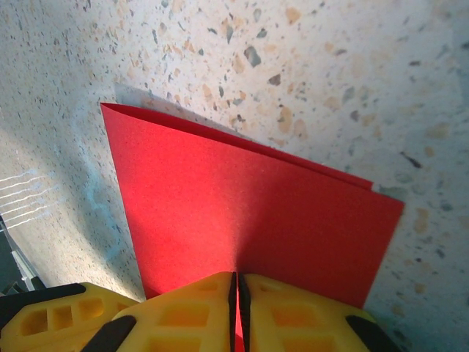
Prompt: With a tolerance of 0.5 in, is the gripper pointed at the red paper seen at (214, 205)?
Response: No.

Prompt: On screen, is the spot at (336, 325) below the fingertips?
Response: Yes.

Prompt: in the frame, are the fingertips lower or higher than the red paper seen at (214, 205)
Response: Lower.

